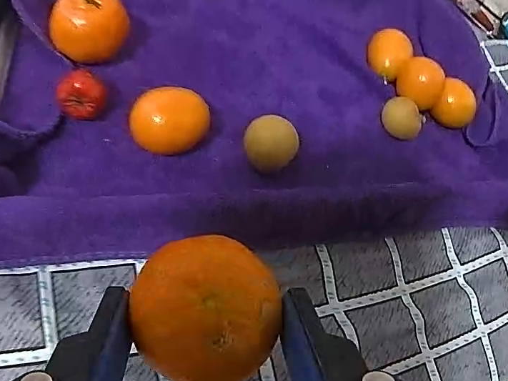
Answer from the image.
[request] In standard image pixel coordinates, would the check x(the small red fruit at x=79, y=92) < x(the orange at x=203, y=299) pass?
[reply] yes
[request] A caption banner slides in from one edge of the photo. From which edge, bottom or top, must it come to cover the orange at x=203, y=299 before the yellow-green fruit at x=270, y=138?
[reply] bottom
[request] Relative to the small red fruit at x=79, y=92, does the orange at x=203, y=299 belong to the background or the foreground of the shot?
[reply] the foreground
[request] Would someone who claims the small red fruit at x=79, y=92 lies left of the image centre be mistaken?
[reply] no
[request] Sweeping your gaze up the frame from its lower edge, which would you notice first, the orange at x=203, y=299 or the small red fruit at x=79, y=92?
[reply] the orange
